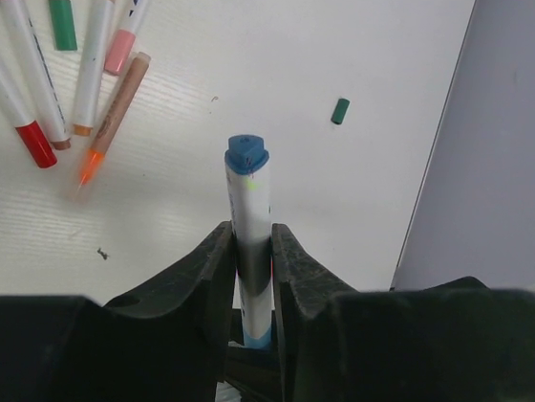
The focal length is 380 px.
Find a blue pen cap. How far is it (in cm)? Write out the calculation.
Location: (247, 155)
Endpoints: (246, 135), (246, 174)
Size in the image = 174 - 135 = 39 px
Physical size ~ 1.2 cm
Depth = focal length * physical size / size in the image = 380 * 1.2 / 39 = 11.7 cm
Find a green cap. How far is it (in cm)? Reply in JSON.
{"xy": [60, 7], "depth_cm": 23.0}
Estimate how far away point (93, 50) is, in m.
0.250
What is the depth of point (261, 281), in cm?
14.6
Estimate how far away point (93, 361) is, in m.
0.046
